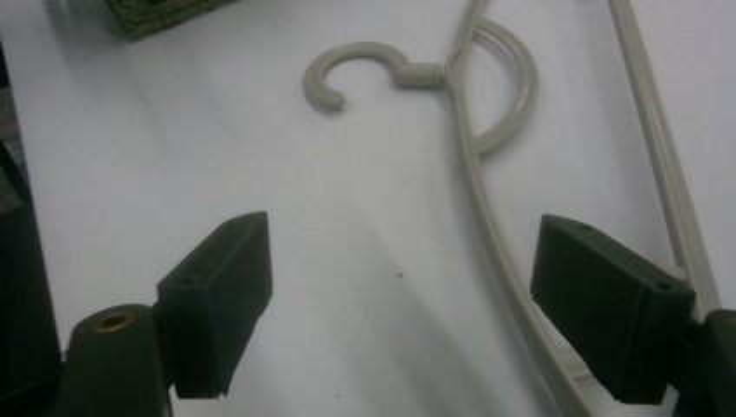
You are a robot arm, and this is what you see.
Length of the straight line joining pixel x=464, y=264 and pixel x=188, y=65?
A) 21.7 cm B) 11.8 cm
A
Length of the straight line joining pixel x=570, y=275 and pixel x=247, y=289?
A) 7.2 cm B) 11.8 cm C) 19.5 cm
A
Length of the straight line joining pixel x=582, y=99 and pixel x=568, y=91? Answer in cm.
1.0 cm
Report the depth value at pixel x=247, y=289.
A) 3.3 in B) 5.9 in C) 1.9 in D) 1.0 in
A
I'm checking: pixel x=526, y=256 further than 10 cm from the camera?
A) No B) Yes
B
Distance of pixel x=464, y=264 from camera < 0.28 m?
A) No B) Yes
B
